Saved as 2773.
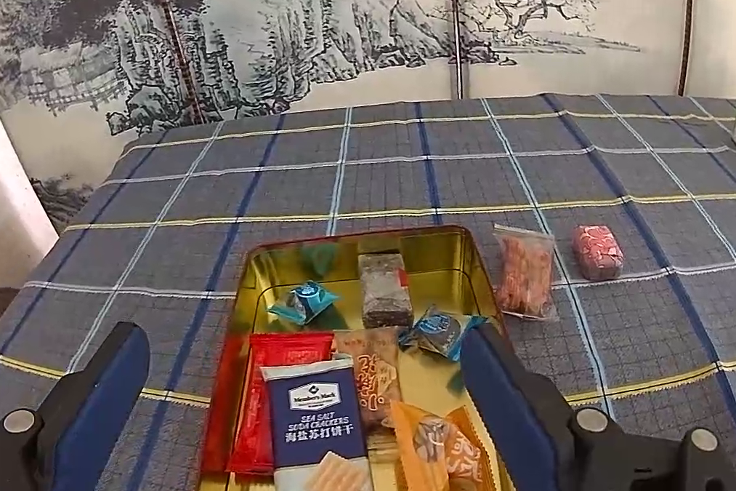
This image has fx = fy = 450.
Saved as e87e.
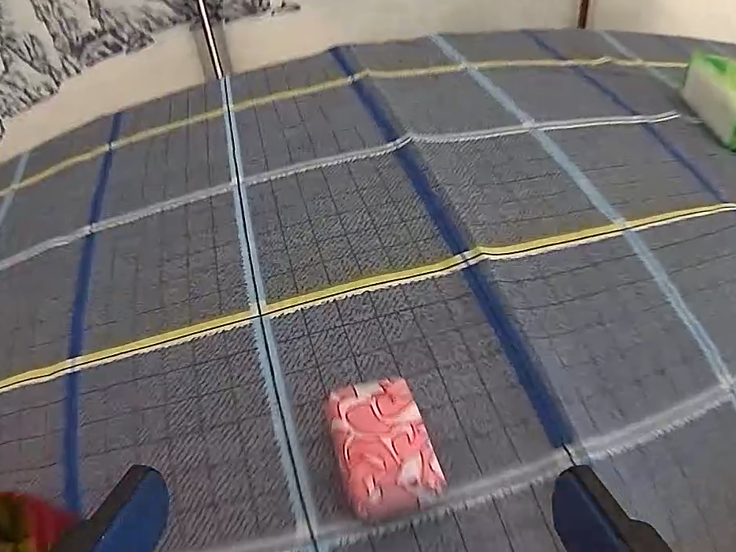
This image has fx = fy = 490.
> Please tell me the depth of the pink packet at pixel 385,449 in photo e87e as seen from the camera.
About 164 mm
